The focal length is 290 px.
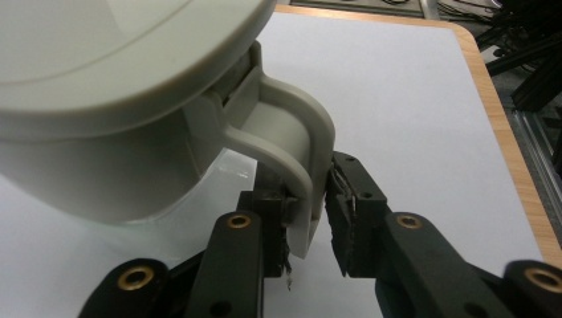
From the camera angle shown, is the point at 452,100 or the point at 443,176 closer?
the point at 443,176

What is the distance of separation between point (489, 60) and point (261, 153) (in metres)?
1.602

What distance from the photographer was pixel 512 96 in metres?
1.284

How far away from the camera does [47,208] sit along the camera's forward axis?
155mm

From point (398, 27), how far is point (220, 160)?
209 millimetres

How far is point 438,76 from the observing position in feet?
0.743

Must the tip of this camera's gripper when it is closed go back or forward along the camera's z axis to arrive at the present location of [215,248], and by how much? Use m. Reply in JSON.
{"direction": "back", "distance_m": 0.052}

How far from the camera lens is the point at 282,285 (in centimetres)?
13.7

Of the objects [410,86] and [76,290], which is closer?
[76,290]

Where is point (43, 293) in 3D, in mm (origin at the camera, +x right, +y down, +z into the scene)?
(-110, 62, 132)

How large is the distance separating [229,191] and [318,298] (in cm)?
7.3

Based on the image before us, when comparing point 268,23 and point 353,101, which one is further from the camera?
point 268,23

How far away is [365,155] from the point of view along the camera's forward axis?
0.181m

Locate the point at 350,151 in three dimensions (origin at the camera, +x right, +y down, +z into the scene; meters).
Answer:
(0.044, -0.004, 0.182)

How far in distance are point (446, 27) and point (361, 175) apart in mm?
277

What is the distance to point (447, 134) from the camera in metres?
0.193

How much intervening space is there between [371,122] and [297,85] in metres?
0.061

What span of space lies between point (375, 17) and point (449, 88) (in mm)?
105

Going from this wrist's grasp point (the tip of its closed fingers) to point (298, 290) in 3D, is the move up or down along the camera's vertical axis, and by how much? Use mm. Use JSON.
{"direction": "down", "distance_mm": 56}

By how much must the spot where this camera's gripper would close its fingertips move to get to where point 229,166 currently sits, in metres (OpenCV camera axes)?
(-0.039, -0.002, 0.061)

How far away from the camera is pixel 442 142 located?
0.189 metres

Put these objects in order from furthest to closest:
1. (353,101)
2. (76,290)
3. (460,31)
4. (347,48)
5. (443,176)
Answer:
(460,31) → (347,48) → (353,101) → (443,176) → (76,290)

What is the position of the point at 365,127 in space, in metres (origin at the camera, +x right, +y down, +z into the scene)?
(0.057, -0.021, 0.194)

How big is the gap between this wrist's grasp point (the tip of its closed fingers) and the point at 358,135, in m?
0.091

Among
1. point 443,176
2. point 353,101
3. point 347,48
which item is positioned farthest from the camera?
point 347,48

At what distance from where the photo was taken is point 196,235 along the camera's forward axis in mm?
150

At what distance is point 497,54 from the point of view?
1.319m
